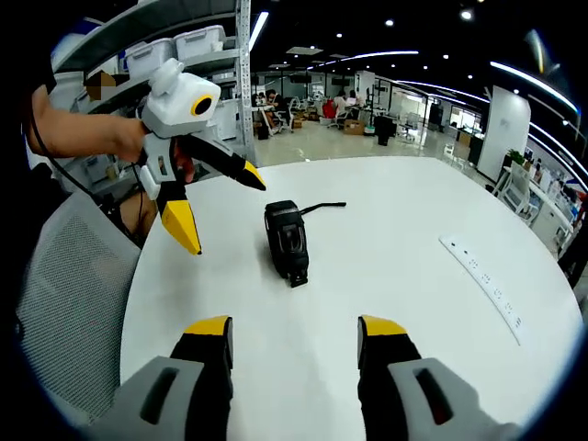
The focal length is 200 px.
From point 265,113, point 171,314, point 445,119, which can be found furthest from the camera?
point 445,119

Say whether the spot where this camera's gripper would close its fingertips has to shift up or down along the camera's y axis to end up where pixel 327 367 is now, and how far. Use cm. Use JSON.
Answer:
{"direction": "down", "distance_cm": 8.5}

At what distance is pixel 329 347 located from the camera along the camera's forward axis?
0.181 m

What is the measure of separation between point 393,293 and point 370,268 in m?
0.052

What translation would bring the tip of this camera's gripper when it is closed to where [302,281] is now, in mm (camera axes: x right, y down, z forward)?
(2, 10, 120)

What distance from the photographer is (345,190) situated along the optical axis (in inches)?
17.73

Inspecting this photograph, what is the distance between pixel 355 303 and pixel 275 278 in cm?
11.1

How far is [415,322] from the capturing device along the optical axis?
19.2 centimetres

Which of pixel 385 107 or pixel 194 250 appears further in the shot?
pixel 385 107

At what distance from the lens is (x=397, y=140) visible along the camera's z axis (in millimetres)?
4079

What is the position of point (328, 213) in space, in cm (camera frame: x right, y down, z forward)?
(5.9, -2.6, 37.6)

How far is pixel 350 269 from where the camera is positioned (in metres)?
0.267

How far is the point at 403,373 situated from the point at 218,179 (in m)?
0.574

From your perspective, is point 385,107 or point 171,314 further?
point 385,107

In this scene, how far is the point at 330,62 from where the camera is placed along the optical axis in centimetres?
444.8

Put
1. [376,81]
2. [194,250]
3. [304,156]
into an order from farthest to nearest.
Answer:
[376,81]
[304,156]
[194,250]

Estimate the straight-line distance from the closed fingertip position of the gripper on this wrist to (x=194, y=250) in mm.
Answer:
96

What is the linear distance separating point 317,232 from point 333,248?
0.044 metres

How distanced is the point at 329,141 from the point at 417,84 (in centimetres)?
414.8

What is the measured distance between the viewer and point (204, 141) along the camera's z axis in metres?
0.203

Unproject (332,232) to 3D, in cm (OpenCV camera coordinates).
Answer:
(5.9, 1.1, 33.0)

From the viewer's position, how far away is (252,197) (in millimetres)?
429

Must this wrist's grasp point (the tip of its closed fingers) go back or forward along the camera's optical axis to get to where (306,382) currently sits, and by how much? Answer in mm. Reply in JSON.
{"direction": "forward", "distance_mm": 24}

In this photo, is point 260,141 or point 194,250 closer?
point 194,250

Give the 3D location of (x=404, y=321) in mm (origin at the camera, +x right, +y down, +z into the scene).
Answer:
(134, 118, 197)

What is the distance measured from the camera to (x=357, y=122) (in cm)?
402.3

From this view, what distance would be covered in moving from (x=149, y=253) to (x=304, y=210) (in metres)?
0.320
